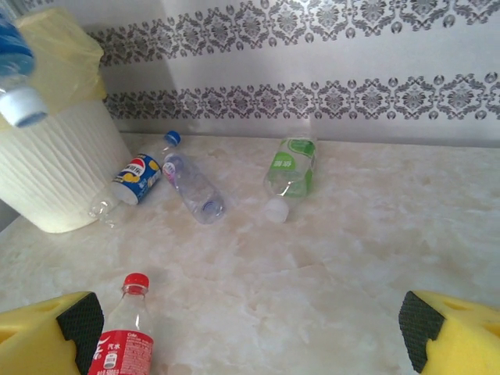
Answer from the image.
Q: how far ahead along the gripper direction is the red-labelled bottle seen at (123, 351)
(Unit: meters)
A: 0.130 m
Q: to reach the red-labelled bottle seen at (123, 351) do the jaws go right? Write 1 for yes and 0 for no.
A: 0
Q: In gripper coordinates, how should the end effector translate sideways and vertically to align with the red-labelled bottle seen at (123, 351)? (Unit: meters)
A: left: 0.122 m / down: 0.196 m
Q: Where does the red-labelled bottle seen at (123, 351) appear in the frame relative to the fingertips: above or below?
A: below
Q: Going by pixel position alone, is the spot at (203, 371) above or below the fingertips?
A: below
